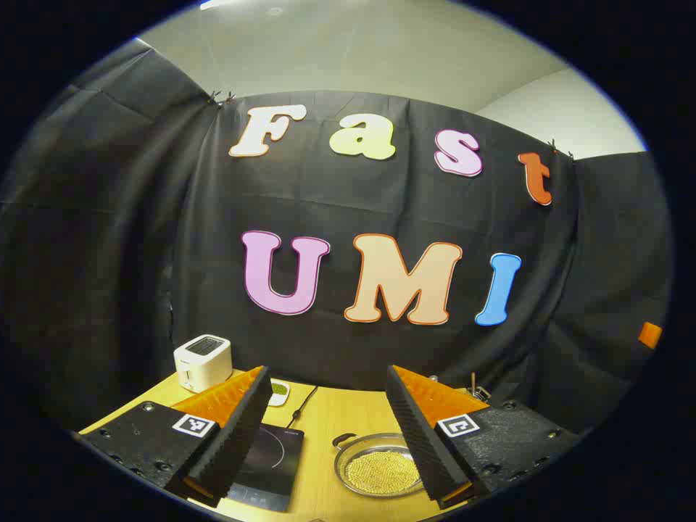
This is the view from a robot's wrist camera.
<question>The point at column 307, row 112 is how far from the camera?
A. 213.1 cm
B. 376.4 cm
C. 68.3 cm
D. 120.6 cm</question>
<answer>C. 68.3 cm</answer>
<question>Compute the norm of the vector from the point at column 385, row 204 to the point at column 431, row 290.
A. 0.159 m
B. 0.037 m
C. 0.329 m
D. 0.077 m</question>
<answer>C. 0.329 m</answer>
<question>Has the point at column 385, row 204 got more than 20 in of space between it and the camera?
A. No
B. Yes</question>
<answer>B. Yes</answer>
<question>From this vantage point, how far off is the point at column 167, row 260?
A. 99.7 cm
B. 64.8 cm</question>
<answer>B. 64.8 cm</answer>
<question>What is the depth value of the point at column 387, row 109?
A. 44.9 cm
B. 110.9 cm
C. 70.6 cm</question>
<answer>C. 70.6 cm</answer>
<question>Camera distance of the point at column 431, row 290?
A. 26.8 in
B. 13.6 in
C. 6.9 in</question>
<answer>A. 26.8 in</answer>
